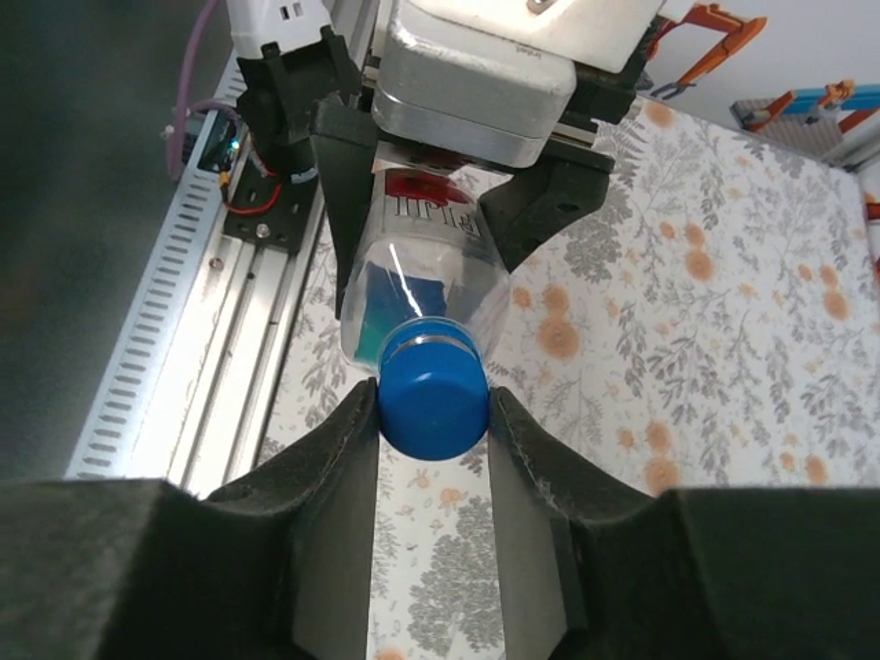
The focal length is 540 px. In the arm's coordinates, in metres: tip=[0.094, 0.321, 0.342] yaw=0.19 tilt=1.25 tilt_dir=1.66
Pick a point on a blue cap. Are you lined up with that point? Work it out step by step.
Blue cap: at (432, 377)
Where the gripper would land if lowered vertically: (436, 397)
Gap right in the picture ~ -0.006 m
Gap up in the picture ~ 0.001 m
Picture right, in the arm's axes = (cos(yaw), sin(yaw)) = (cos(0.19), sin(0.19)) = (0.982, 0.189)
Picture up, in the arm's axes = (-sin(yaw), cos(yaw)) = (-0.189, 0.982)
Move = gap right * picture right + gap up * picture up = -0.006 * (0.982, 0.189) + 0.001 * (-0.189, 0.982) = (-0.006, 0.000) m
Target = tip + move = (0.094, 0.321) + (-0.006, 0.000) = (0.088, 0.321) m
Distance to move = sqrt((-0.006)**2 + 0.000**2) = 0.006 m
Lined up (within 0.02 m)? 0.006 < 0.02, so yes
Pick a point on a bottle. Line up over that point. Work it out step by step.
Bottle: at (426, 301)
Where the gripper would land if lowered vertically: (436, 397)
Gap right in the picture ~ 0.001 m
Gap up in the picture ~ 0.035 m
Picture right, in the arm's axes = (cos(yaw), sin(yaw)) = (cos(0.19), sin(0.19)) = (0.982, 0.189)
Picture up, in the arm's axes = (-sin(yaw), cos(yaw)) = (-0.189, 0.982)
Move = gap right * picture right + gap up * picture up = 0.001 * (0.982, 0.189) + 0.035 * (-0.189, 0.982) = (-0.006, 0.035) m
Target = tip + move = (0.094, 0.321) + (-0.006, 0.035) = (0.088, 0.356) m
Distance to move = sqrt((-0.006)**2 + 0.035**2) = 0.036 m
Lined up to begin with (within 0.02 m)? 0.036 >= 0.02, so no
